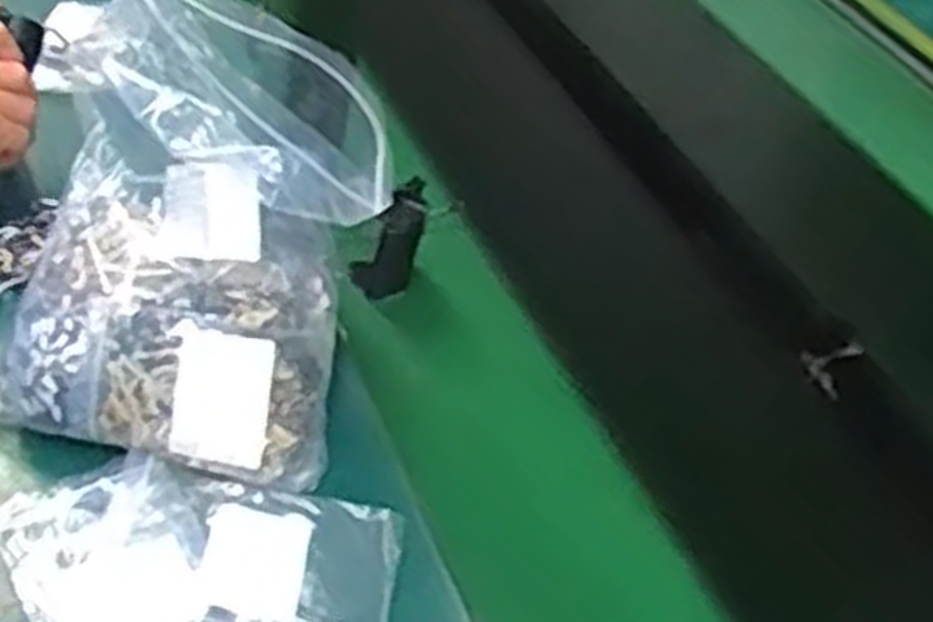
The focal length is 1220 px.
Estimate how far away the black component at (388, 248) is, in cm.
80.7
